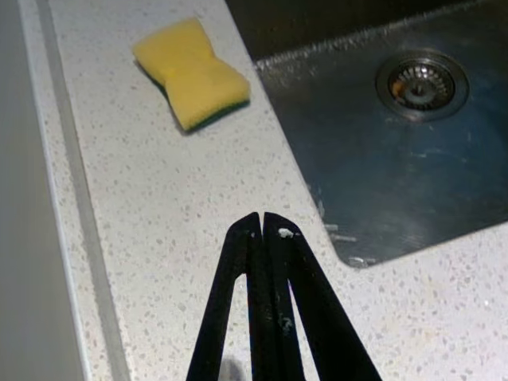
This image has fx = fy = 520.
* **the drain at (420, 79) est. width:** 11 cm
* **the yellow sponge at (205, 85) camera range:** 39 cm
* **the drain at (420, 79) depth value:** 68 cm
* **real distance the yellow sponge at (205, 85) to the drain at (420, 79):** 41 cm
